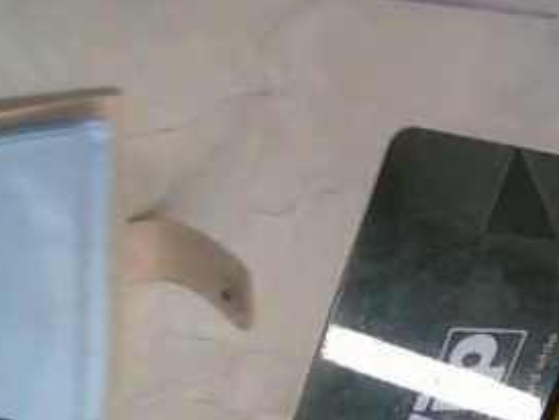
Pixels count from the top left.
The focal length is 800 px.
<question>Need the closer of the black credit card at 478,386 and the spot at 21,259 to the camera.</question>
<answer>the black credit card at 478,386</answer>
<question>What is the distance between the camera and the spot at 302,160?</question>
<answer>314 mm</answer>
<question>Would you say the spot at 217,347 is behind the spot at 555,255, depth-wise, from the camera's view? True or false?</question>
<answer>true</answer>
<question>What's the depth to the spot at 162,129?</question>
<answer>249 mm</answer>
